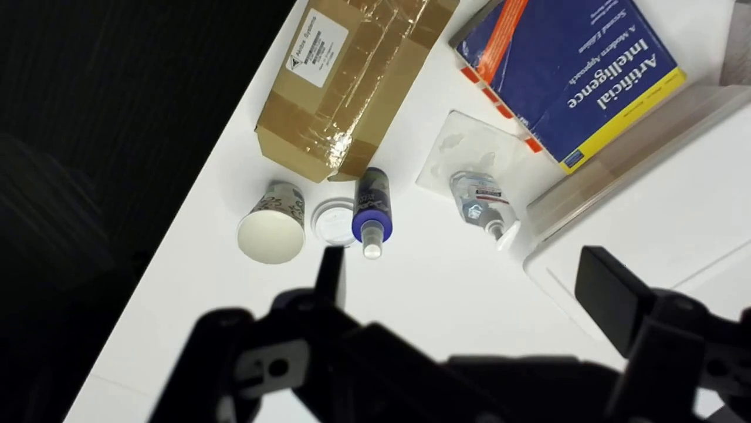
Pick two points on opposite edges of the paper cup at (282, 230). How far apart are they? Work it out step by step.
Physical span ≈ 8.0 cm
Edge pixels: (254, 207), (302, 246)
Span in the image = √((302 - 254)² + (246 - 207)²) = 62 px
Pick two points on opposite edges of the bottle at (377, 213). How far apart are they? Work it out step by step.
Physical span ≈ 4.5 cm
Edge pixels: (354, 213), (391, 213)
Span in the image = 391 - 354 = 37 px
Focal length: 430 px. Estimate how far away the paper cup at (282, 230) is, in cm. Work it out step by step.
Distance from the camera = focal length × physical span / span in the image = 430 × 8.0 / 62 = 55.5 cm
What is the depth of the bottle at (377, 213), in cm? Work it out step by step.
Distance from the camera = focal length × physical span / span in the image = 430 × 4.5 / 37 = 52.3 cm
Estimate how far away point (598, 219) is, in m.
0.538
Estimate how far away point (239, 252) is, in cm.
70.0
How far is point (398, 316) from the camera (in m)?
0.777
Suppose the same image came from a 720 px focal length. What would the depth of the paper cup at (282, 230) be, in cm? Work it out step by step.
Distance from the camera = focal length × physical span / span in the image = 720 × 8.0 / 62 = 92.9 cm
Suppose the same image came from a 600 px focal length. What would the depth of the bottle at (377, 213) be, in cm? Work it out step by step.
Distance from the camera = focal length × physical span / span in the image = 600 × 4.5 / 37 = 73.0 cm
